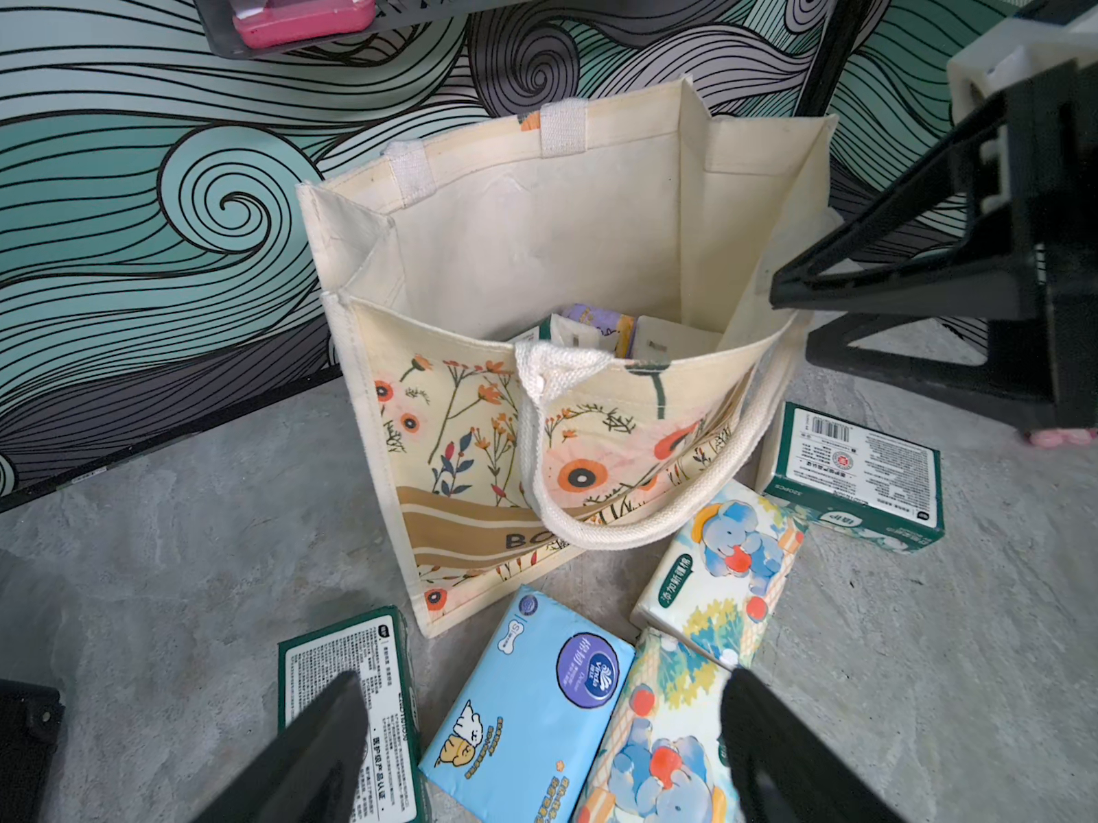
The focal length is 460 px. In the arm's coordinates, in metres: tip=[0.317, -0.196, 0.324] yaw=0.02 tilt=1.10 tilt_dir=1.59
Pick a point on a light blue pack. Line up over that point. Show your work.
Light blue pack: at (528, 712)
Where the gripper would land: (548, 750)
Gap right in the image ≈ -0.014 m
Gap up in the image ≈ 0.021 m
Image right, in the arm's axes = (cos(yaw), sin(yaw)) = (cos(0.02), sin(0.02)) = (1.000, 0.020)
Image up, in the arm's axes = (-sin(yaw), cos(yaw)) = (-0.020, 1.000)
Move = gap right × image right + gap up × image up = -0.014 × (1.000, 0.020) + 0.021 × (-0.020, 1.000) = (-0.014, 0.021) m
Goal = tip + move = (0.317, -0.196) + (-0.014, 0.021) = (0.303, -0.175) m
Length of the move = √((-0.014)² + 0.021²) = 0.025 m
Already lined up (within 0.02 m)? 0.025 ≥ 0.02, so no
